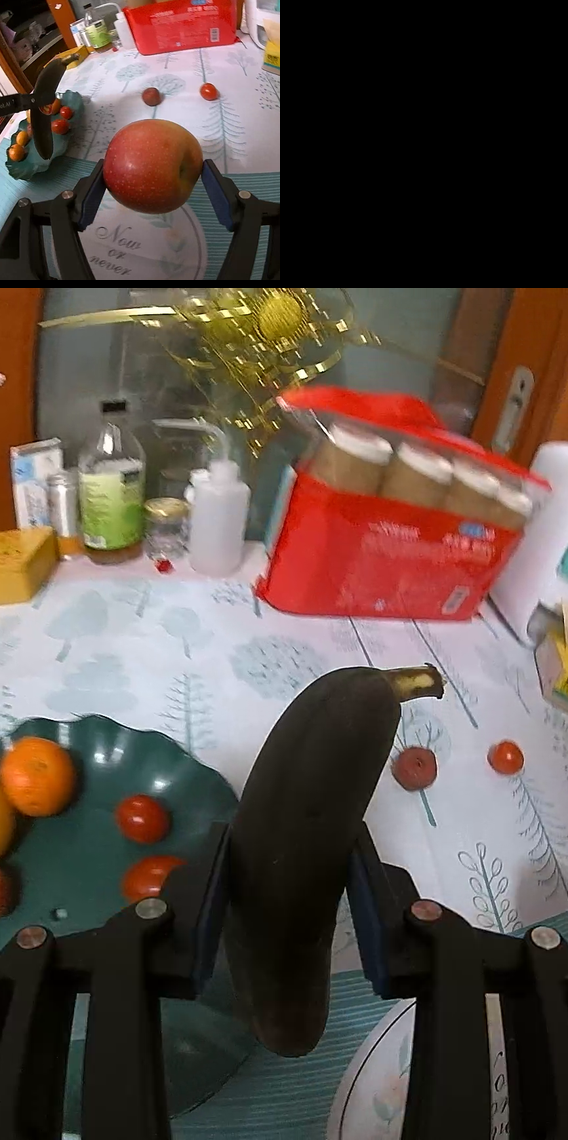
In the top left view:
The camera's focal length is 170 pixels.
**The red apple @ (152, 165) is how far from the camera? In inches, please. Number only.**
3.5

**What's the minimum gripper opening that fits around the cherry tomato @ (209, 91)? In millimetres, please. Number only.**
29

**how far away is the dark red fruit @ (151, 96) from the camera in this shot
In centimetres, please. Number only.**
27.3

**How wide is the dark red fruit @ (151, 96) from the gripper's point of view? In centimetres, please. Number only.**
3.1

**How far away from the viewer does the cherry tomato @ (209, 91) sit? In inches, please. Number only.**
10.0

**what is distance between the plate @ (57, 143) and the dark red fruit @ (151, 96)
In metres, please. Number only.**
0.201

